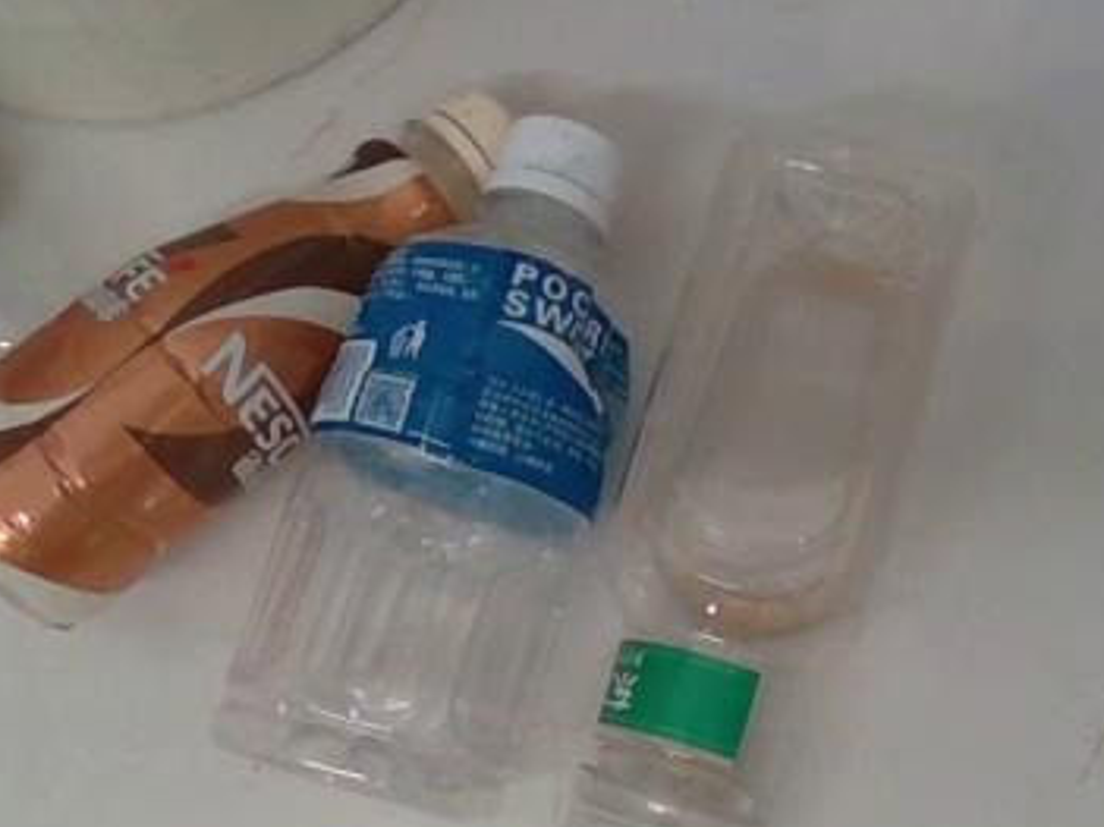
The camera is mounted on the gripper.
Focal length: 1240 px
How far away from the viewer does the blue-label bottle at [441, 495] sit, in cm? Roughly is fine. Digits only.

26

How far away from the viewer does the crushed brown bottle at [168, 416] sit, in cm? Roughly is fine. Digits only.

27

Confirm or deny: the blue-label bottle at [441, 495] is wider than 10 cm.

no

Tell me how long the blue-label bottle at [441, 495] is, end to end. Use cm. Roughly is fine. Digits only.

17

